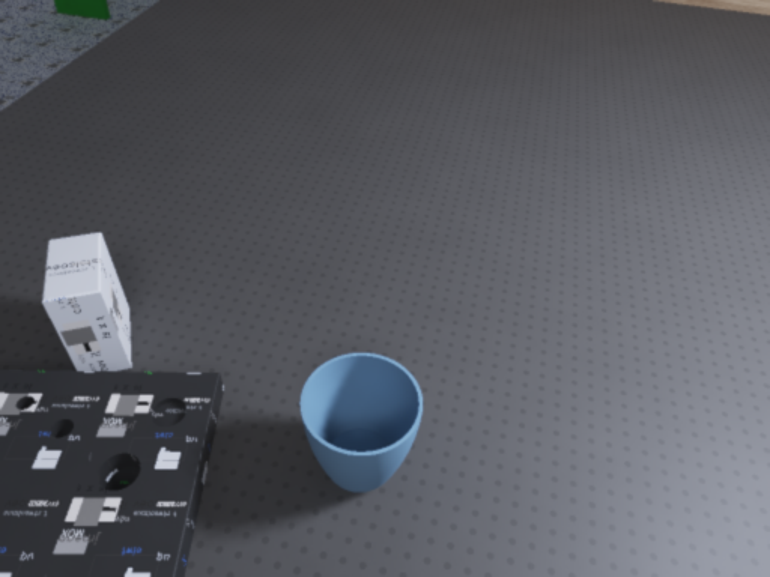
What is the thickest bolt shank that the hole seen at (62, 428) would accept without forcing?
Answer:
around 0.01 meters
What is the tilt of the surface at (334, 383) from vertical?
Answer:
around 7°
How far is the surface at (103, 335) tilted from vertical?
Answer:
around 0°
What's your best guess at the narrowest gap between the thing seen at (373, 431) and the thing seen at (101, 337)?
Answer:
around 0.10 meters
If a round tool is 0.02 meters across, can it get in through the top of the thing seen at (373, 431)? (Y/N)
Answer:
Y
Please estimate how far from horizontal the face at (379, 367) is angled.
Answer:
around 86°
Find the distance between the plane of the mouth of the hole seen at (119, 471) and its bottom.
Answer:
around 0.01 meters
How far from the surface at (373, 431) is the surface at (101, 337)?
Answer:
around 0.14 meters
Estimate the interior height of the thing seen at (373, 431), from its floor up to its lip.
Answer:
around 0.05 meters
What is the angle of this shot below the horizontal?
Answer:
around 45°
